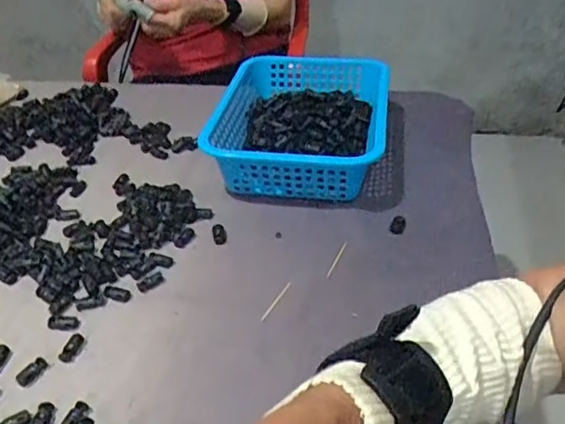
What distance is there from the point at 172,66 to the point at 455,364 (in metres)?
1.002

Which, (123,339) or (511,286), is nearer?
(511,286)

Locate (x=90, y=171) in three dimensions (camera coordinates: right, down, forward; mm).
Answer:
(-258, -54, 765)

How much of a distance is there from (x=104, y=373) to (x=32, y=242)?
8.89 inches

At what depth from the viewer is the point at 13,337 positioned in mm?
542

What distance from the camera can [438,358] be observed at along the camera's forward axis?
26.0cm

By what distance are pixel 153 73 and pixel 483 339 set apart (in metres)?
1.078

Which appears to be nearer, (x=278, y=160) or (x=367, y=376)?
(x=367, y=376)

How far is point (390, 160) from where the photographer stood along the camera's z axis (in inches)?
26.17

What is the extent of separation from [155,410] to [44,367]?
0.117 meters

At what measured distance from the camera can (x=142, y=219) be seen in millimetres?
669

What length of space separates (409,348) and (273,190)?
1.537 ft

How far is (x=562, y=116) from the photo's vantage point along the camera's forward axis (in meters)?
1.744

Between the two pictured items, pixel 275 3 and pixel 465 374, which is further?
pixel 275 3

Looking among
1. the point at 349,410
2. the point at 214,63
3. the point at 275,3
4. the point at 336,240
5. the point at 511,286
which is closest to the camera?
the point at 349,410

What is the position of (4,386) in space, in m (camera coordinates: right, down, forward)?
(-0.243, 0.152, 0.498)

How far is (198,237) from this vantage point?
0.660 meters

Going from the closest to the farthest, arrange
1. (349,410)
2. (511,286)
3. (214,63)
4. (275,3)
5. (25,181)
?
(349,410)
(511,286)
(25,181)
(214,63)
(275,3)

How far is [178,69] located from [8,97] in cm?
32.4

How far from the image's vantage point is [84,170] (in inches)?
30.25

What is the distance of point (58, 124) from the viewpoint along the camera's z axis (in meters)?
0.854

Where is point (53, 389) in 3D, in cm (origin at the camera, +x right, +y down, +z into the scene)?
(-19.9, 15.4, 49.3)

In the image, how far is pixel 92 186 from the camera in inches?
29.07
